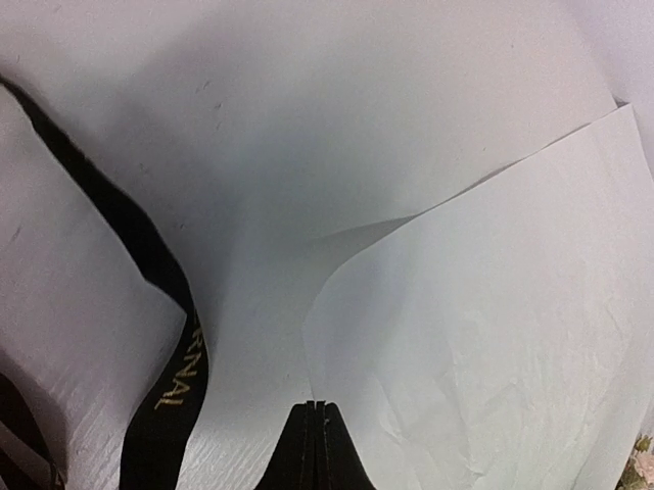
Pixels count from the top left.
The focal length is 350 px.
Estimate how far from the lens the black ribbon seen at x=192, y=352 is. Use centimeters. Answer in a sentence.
The camera sees the black ribbon seen at x=192, y=352 at a depth of 11.7 cm.
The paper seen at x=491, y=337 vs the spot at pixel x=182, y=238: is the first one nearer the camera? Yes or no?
no
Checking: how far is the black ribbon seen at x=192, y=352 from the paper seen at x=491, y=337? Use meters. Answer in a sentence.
distance from the black ribbon seen at x=192, y=352 to the paper seen at x=491, y=337 is roughly 0.157 m
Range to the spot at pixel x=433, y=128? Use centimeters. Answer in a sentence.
The camera is separated from the spot at pixel x=433, y=128 by 16.5 cm.
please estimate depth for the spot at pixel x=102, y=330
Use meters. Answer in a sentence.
Relative to the camera, the spot at pixel x=102, y=330 sits at a depth of 0.105 m.
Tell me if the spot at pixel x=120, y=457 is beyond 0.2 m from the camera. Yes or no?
no
